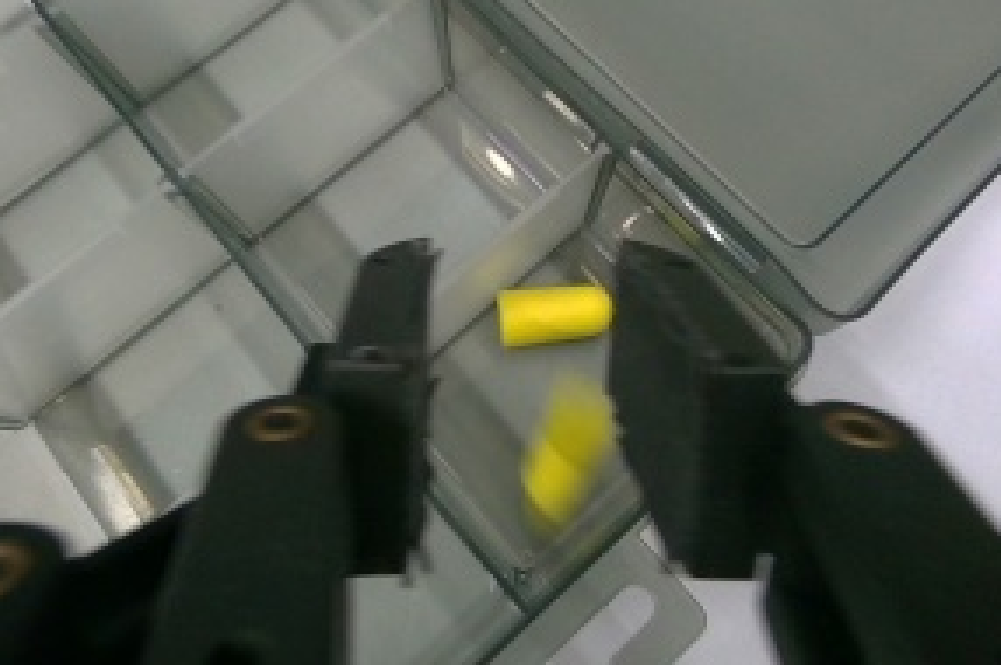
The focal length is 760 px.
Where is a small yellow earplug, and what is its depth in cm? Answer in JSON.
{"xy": [575, 439], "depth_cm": 15.7}
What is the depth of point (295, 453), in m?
0.064
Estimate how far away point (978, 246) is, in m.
0.167
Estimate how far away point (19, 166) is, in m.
0.177
